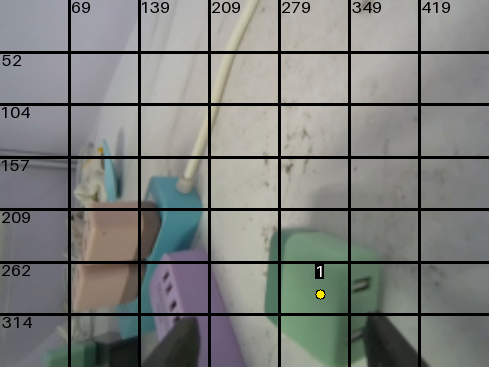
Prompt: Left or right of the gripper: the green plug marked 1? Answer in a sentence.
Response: The green plug marked 1 lies to the gripper's right.

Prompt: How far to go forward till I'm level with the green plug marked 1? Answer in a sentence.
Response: Along the tool axis, the green plug marked 1 sits beyond the tool tip by 1.3 cm.

